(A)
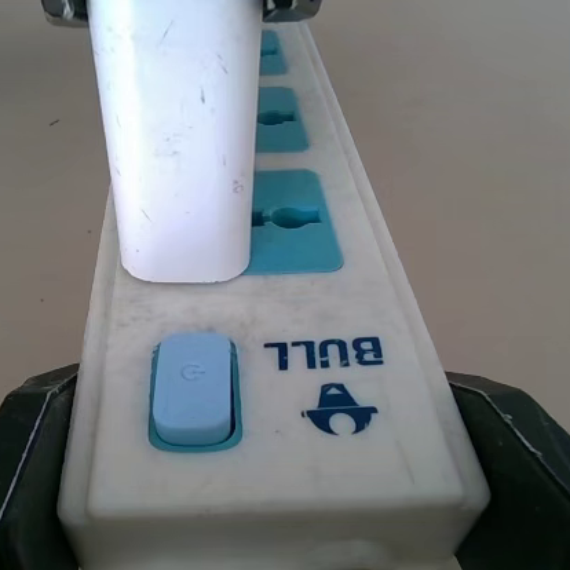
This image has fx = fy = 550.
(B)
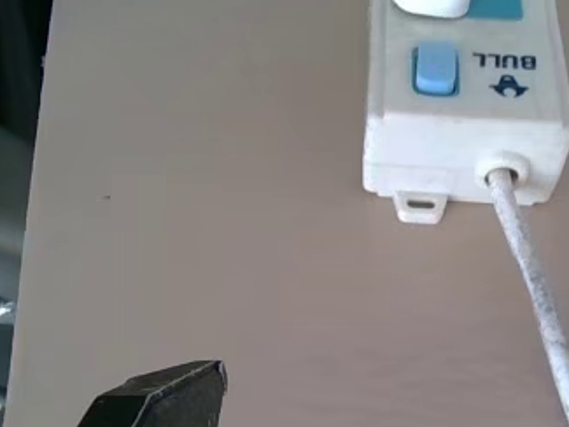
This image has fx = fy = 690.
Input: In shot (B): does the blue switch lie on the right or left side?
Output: Right
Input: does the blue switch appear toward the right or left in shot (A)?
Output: Left
